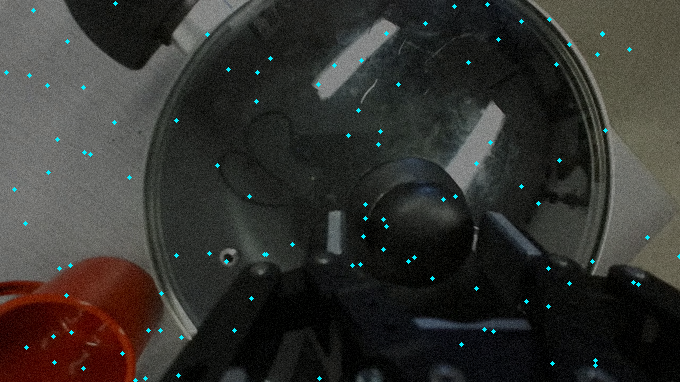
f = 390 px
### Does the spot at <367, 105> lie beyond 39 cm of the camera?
no

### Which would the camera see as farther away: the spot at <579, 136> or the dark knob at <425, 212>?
the spot at <579, 136>

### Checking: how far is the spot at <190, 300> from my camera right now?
20.0 cm

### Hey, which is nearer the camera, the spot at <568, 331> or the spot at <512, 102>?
the spot at <568, 331>

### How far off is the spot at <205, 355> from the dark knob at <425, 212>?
10.1 cm

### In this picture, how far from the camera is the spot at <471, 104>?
20.3 cm

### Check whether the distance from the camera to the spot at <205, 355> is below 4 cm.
no

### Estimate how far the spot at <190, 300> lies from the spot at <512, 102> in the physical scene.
19.7 cm

